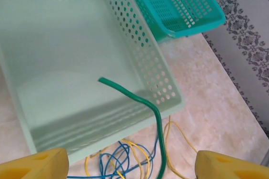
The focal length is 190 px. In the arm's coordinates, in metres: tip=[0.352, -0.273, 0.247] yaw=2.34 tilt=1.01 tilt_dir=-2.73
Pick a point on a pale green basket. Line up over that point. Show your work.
Pale green basket: at (53, 69)
Spot straight below the gripper: (56, 174)
Gap right in the picture ≈ -0.036 m
Gap up in the picture ≈ 0.167 m
Picture right, in the arm's axes = (cos(yaw), sin(yaw)) = (cos(2.34), sin(2.34)) = (-0.696, 0.718)
Picture up, in the arm's axes = (-sin(yaw), cos(yaw)) = (-0.718, -0.696)
Move = gap right × picture right + gap up × picture up = -0.036 × (-0.696, 0.718) + 0.167 × (-0.718, -0.696) = (-0.095, -0.142) m
New position = tip + move = (0.352, -0.273) + (-0.095, -0.142) = (0.257, -0.415) m
Distance to move = √((-0.095)² + (-0.142)²) = 0.171 m
Lined up to begin with (within 0.02 m)? 0.171 ≥ 0.02, so no
